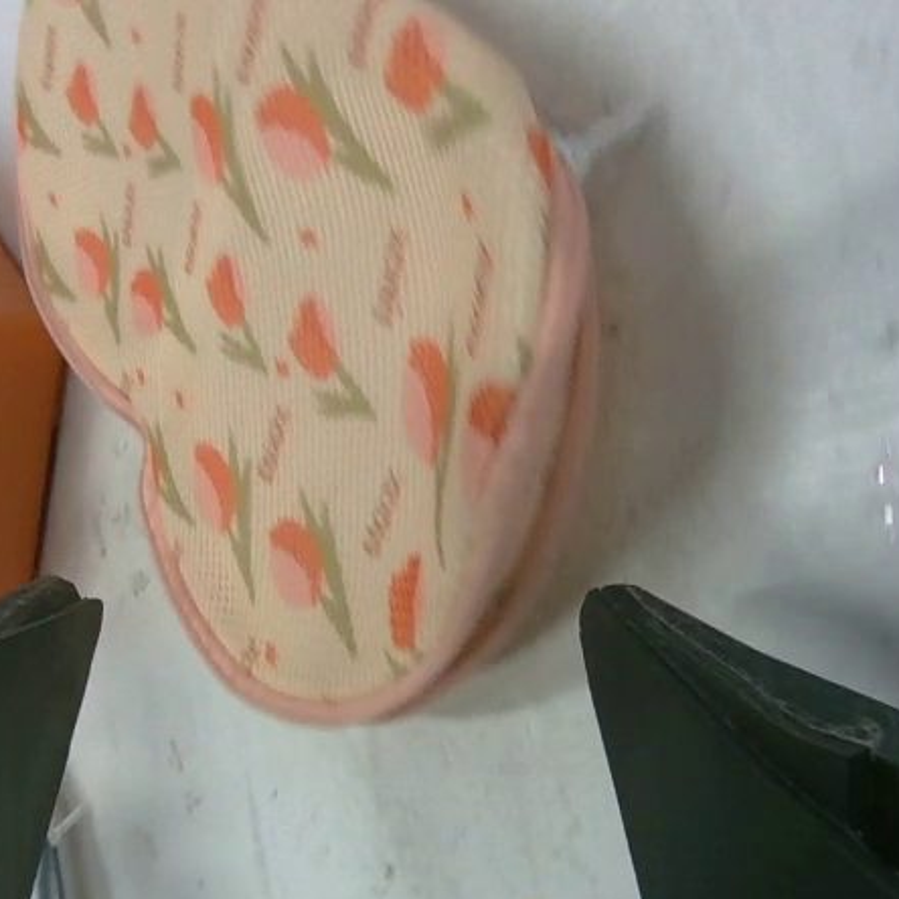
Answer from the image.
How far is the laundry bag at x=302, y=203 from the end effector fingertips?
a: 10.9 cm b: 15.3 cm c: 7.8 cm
a
